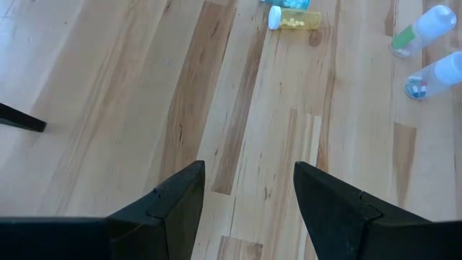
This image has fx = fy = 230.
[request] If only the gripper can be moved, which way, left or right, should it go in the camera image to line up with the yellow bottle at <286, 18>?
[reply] right
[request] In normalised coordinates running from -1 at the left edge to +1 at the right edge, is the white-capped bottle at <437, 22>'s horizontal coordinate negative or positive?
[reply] positive
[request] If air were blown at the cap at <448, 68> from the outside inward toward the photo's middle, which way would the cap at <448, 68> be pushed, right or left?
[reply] left
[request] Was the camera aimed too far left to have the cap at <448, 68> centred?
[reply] yes
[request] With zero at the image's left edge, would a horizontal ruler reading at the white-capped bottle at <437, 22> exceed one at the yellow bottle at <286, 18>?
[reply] yes
